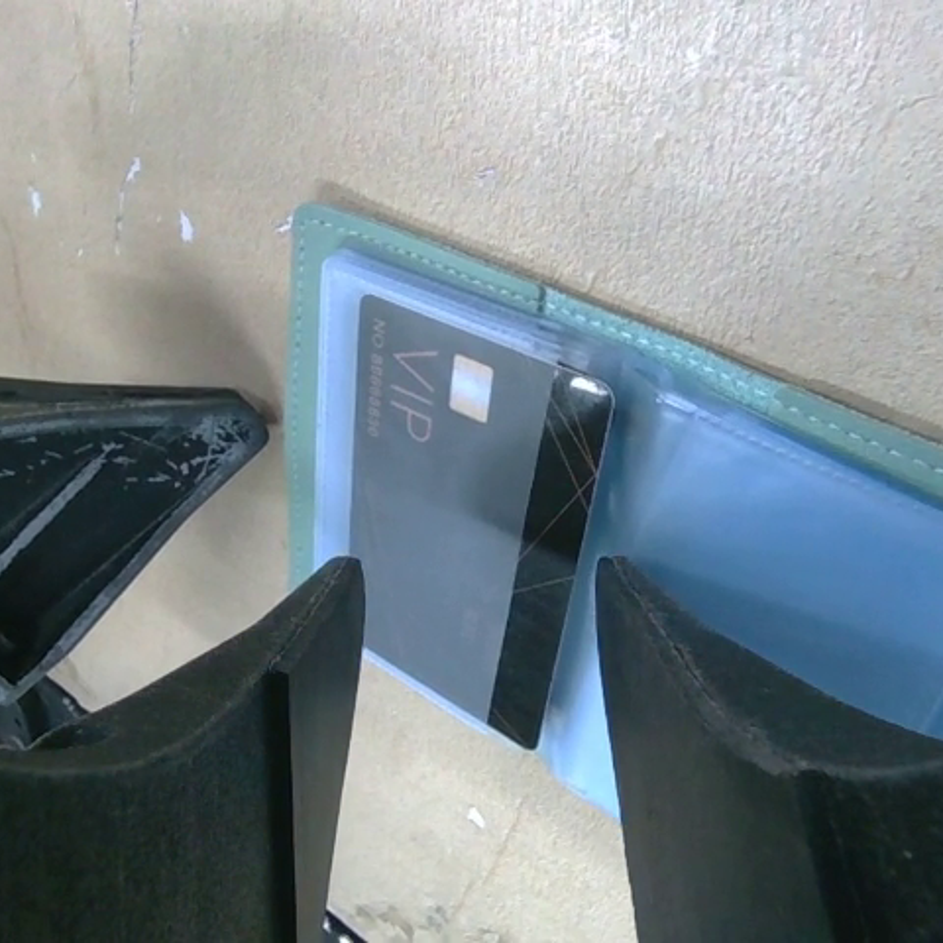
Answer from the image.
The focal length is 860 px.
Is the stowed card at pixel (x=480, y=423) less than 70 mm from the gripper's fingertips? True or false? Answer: True
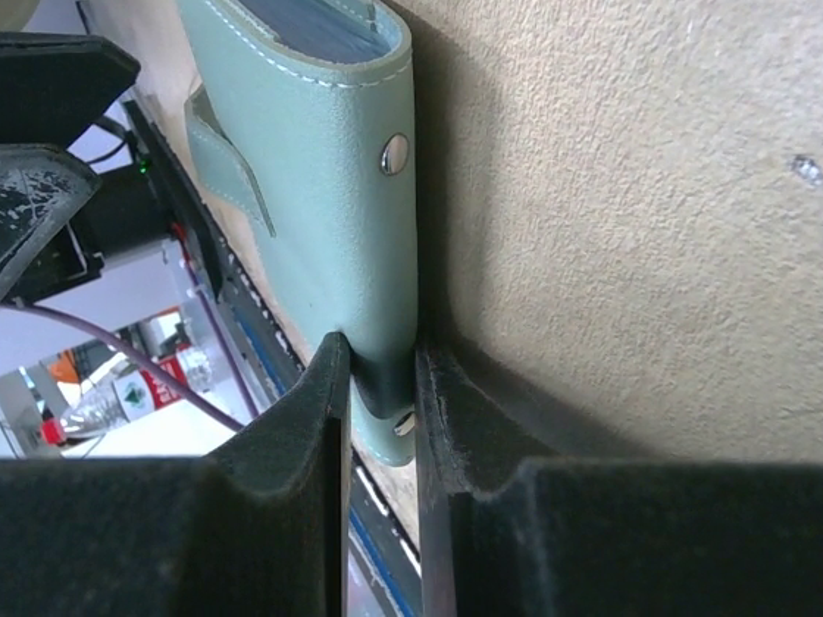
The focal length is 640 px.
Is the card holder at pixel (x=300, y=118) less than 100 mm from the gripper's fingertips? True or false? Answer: True
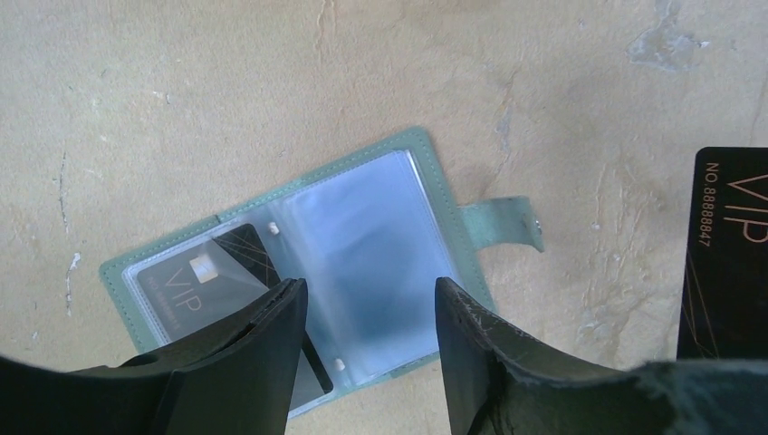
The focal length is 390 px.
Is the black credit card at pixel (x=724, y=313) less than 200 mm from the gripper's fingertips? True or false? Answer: True
